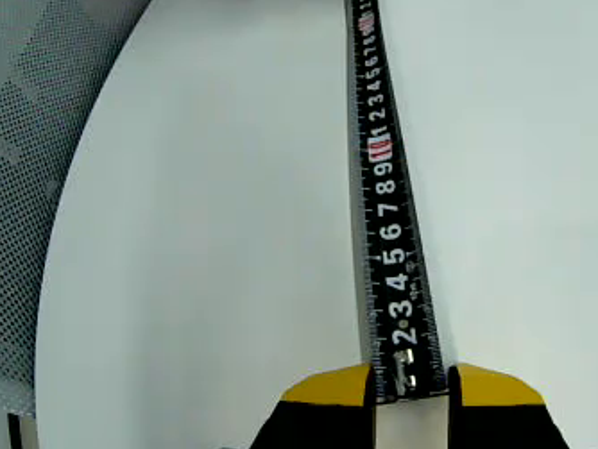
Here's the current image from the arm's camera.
depth from camera for the blade at (382, 188)

approximately 0.15 m

Is the separation between the spot at (332, 353) and the camera under 0.2 m?

yes

Which is farther away in this picture, the spot at (358, 136) or the spot at (86, 199)?

the spot at (86, 199)

How far is the spot at (570, 217) from where the picture was taken?

approximately 0.13 m

